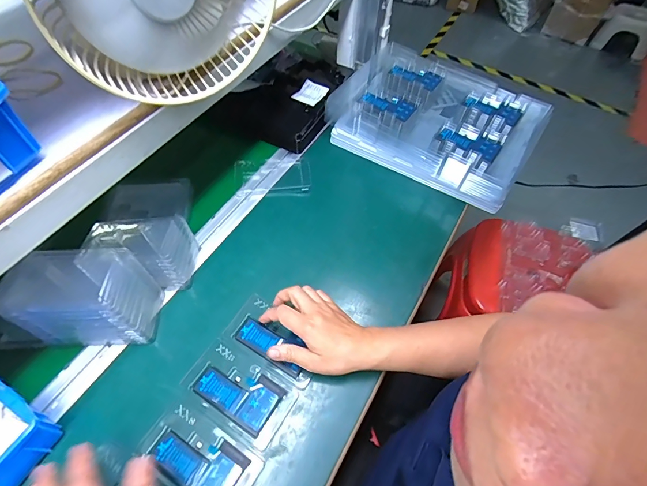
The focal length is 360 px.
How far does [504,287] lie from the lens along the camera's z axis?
0.787 metres

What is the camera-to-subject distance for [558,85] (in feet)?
5.915

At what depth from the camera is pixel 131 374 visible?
44.7 cm

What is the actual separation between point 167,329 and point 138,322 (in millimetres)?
48

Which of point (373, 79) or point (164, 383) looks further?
point (373, 79)

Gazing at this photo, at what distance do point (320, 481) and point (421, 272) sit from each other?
0.310 m

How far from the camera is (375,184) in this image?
2.095 ft

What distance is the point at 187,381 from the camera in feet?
1.421

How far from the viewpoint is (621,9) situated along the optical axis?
1.684 metres

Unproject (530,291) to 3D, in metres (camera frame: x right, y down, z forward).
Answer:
(0.448, 0.106, 0.777)

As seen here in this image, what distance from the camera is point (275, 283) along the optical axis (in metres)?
0.506

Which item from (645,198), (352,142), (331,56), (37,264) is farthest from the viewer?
(645,198)

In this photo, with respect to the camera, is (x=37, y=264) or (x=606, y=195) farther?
(x=606, y=195)

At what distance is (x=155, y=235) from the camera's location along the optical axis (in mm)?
505

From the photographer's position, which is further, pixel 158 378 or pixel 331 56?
pixel 331 56

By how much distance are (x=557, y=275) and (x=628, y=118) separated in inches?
51.53

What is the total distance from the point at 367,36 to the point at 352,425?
691mm

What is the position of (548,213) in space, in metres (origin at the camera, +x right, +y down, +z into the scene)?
(0.642, -0.083, 1.023)

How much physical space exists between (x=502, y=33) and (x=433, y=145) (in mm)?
1978

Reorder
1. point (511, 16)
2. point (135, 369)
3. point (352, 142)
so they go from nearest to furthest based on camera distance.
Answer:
point (135, 369) → point (352, 142) → point (511, 16)

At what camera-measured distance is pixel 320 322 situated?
433mm

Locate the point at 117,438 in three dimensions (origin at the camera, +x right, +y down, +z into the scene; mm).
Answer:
(-228, 217, 398)

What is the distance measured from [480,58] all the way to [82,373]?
2376 mm
